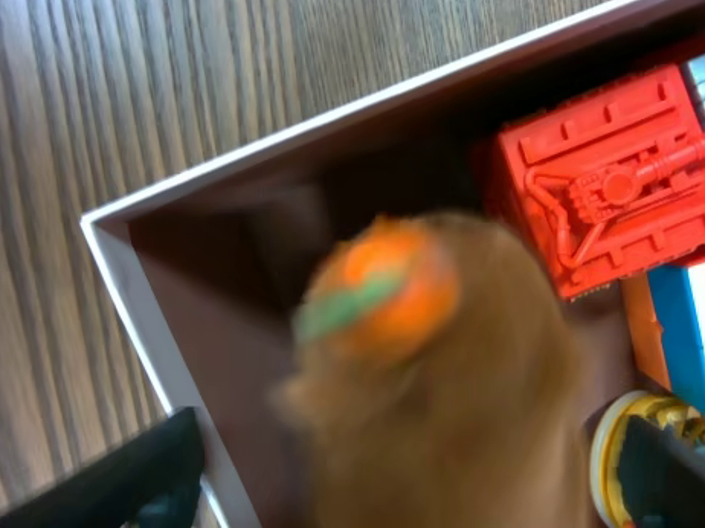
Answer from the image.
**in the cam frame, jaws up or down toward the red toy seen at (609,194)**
Up

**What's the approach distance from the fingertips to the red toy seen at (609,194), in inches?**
1.7 inches

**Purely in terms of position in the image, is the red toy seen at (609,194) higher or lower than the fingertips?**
Higher

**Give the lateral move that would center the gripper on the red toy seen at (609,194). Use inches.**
1.8 inches to the right

